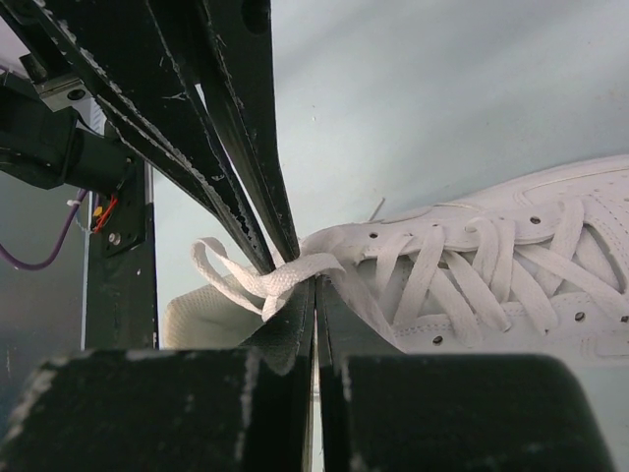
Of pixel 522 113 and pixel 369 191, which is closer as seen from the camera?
pixel 522 113

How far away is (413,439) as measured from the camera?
30 mm

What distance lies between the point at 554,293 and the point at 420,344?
5.2 centimetres

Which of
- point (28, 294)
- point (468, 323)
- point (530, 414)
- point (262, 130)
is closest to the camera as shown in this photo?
point (530, 414)

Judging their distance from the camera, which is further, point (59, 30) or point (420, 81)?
point (420, 81)

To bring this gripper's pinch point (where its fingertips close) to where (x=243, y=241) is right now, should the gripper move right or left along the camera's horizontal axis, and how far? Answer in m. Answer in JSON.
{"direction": "left", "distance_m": 0.023}

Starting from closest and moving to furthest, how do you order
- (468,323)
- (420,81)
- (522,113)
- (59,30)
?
1. (59,30)
2. (468,323)
3. (522,113)
4. (420,81)

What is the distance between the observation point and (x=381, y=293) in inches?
5.74

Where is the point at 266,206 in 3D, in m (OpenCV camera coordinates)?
(-0.017, -0.010, 0.124)

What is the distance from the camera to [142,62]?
0.086m

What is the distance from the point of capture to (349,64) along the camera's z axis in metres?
0.317

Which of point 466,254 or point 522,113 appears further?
point 522,113

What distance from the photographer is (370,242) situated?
0.156m

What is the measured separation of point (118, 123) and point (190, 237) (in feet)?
0.825

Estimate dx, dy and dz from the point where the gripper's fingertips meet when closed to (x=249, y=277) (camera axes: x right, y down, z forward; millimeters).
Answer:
(-26, -1, 1)

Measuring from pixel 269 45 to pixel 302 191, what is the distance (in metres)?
0.212

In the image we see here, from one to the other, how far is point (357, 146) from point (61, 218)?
45.2cm

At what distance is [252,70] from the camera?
0.330 ft

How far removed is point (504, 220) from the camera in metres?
0.153

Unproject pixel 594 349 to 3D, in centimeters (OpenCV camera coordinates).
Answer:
(10.4, 4.2, 14.4)

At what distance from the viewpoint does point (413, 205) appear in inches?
10.14

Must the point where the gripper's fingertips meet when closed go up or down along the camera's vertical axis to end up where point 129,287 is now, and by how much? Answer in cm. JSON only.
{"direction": "down", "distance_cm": 3.6}

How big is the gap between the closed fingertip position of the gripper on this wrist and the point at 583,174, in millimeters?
129

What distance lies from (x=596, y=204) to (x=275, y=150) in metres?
0.127

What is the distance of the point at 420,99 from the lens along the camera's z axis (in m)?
0.273

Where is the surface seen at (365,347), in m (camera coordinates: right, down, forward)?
(0.010, 0.023, 0.080)

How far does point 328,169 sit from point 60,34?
0.761ft
